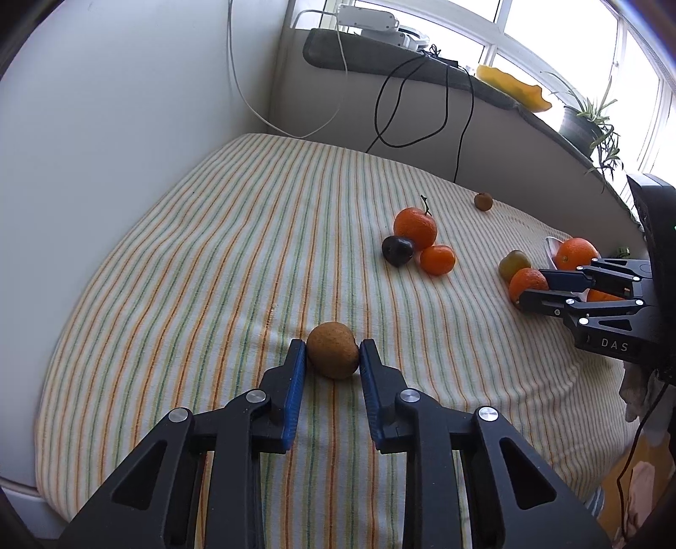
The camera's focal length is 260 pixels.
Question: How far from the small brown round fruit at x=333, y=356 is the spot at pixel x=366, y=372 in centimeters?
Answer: Roughly 1.9 cm

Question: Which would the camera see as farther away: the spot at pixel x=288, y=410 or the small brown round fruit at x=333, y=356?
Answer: The small brown round fruit at x=333, y=356

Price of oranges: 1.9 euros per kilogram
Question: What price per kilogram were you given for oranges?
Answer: The oranges cost 1.9 euros per kilogram.

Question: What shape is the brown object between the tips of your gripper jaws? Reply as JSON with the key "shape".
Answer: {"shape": "round"}

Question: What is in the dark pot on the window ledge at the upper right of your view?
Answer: A green leafy plant

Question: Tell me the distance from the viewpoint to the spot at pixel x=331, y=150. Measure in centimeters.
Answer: Roughly 31.7 cm

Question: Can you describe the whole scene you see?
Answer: You are looking at a table covered with a striped cloth, with several round fruits scattered over it. Black gripper jaws reach in from the bottom of the view, and another black gripper is at the right. Behind the table are a pale wall, some loose cables and a bright window with a ledge.

